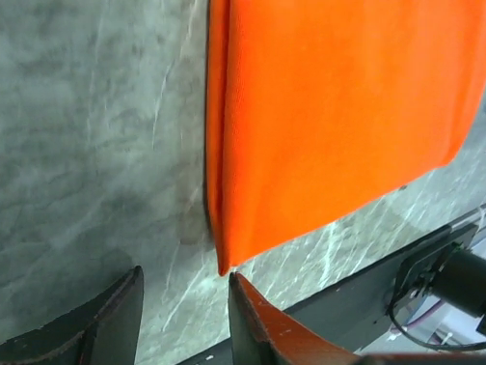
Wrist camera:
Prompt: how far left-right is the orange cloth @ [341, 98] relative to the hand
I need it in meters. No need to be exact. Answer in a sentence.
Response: Measured left/right from the fingertips, the orange cloth sits 0.07 meters right.

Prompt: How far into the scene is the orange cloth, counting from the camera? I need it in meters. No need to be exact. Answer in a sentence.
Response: The orange cloth has a depth from the camera of 0.17 meters.

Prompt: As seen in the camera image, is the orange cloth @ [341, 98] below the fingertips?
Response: No.

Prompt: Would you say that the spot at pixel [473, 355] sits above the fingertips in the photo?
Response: No.

